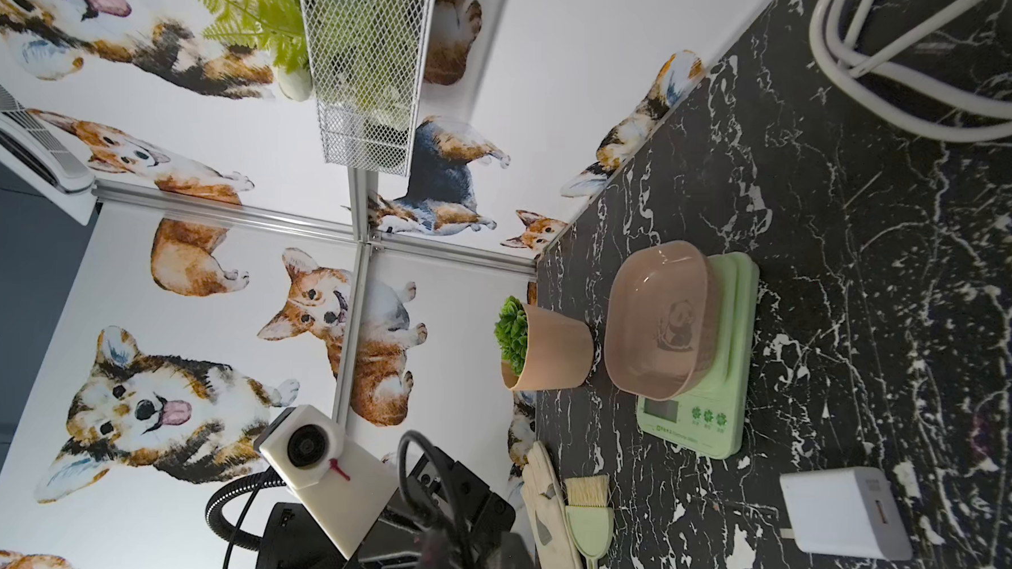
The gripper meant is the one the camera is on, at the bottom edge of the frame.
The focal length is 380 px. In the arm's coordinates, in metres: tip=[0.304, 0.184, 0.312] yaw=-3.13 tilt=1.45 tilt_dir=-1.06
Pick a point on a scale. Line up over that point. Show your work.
Scale: pixel (698, 419)
Where the gripper would land: right of the image
Offset right in the image ~ -0.190 m
Offset up in the image ~ 0.135 m
Image right, in the arm's axes = (cos(yaw), sin(yaw)) = (cos(-3.13), sin(-3.13)) = (-1.000, -0.012)
Image up, in the arm's axes = (-sin(yaw), cos(yaw)) = (0.012, -1.000)
Move = offset right * image right + offset up * image up = -0.190 * (-1.000, -0.012) + 0.135 * (0.012, -1.000) = (0.192, -0.133) m
Goal = tip + move = (0.304, 0.184) + (0.192, -0.133) = (0.496, 0.051) m
Length of the move = sqrt(0.192**2 + (-0.133)**2) = 0.234 m
Already lined up (within 0.02 m)? 0.234 >= 0.02, so no
